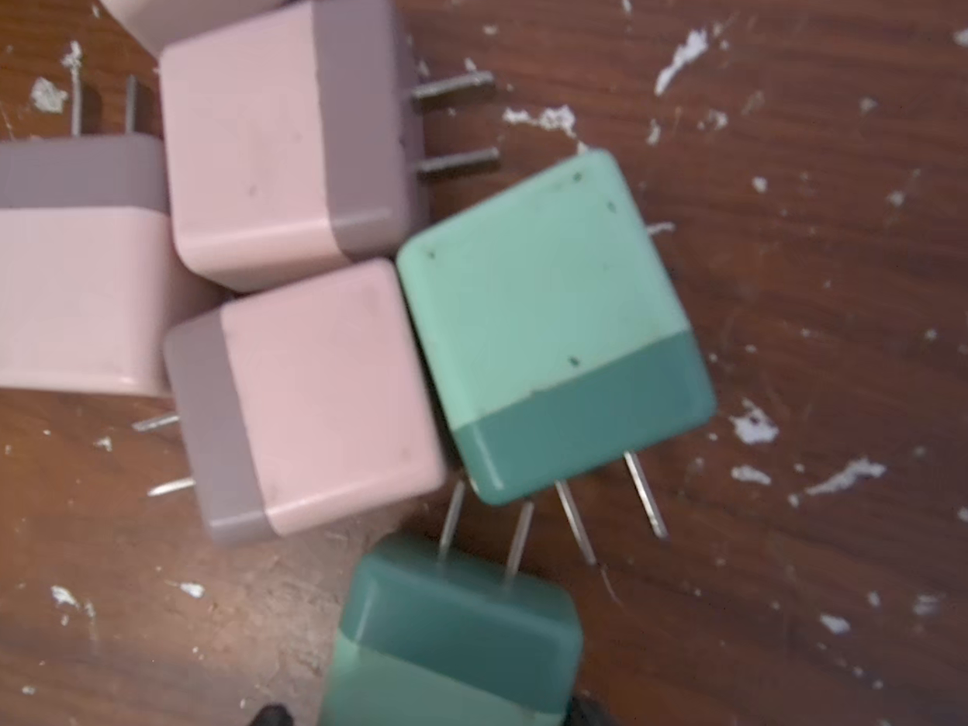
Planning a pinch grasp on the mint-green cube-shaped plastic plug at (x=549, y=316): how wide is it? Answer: about 4.3cm
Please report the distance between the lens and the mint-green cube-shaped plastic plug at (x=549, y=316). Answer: about 9.1cm
